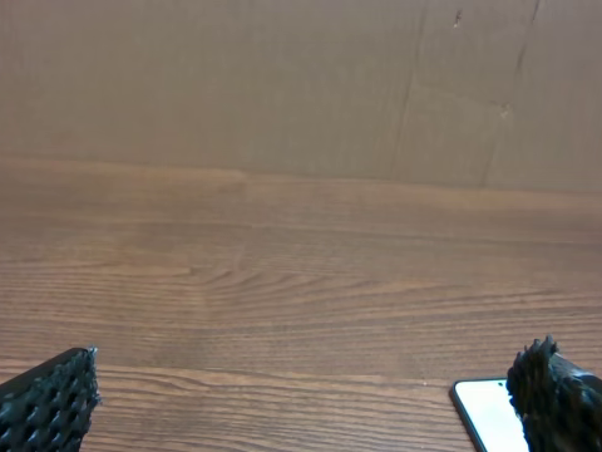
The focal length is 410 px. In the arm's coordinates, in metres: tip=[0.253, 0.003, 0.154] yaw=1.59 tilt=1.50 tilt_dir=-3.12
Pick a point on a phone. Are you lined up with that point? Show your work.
Phone: pixel (480, 396)
Where the gripper would land, going straight down: below the image
Offset right in the image: about 0.146 m
Offset up in the image: about 0.123 m
Image right, in the arm's axes = (cos(yaw), sin(yaw)) = (cos(1.59), sin(1.59)) = (-0.019, 1.000)
Image up, in the arm's axes = (-sin(yaw), cos(yaw)) = (-1.000, -0.019)
Move = offset right * image right + offset up * image up = 0.146 * (-0.019, 1.000) + 0.123 * (-1.000, -0.019) = (-0.126, 0.144) m
New position = tip + move = (0.253, 0.003) + (-0.126, 0.144) = (0.127, 0.147) m
Length of the move = sqrt((-0.126)^2 + 0.144^2) = 0.191 m
Lined up (within 0.02 m)? 0.191 >= 0.02, so no
